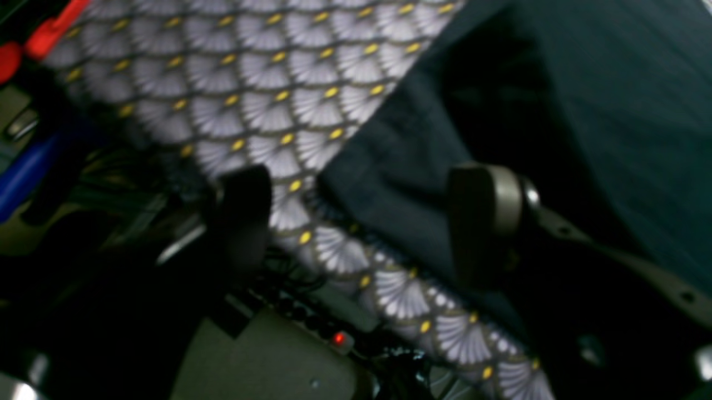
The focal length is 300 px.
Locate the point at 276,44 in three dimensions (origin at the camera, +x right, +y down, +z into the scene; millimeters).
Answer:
(-52, -98, 185)

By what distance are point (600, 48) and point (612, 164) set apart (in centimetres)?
8.5

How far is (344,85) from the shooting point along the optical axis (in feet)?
0.60

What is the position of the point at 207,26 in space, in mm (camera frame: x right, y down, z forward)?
(-94, -107, 182)

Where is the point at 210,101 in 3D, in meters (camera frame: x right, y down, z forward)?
(-0.087, -0.058, 0.172)

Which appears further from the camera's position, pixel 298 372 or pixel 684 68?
pixel 298 372

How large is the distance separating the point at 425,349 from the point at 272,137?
0.14 metres

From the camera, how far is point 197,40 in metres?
0.18

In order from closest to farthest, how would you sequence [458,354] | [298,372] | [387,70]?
[458,354] → [387,70] → [298,372]

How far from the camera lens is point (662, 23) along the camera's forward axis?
21.6 centimetres

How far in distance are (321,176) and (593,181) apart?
0.538 feet

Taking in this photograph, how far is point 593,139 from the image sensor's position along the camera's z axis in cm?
19.1

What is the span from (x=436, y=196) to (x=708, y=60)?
0.778 ft

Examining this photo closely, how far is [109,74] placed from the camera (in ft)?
0.56

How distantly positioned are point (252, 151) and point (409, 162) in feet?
0.29

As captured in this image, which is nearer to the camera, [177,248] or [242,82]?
[177,248]

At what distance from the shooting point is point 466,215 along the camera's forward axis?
0.09 metres

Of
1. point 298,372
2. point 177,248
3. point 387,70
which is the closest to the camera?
point 177,248

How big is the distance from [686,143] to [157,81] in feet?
1.10

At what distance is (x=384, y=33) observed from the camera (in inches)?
7.63

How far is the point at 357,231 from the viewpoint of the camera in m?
0.17

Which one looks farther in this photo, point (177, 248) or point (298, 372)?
point (298, 372)

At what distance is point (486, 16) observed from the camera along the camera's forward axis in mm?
202
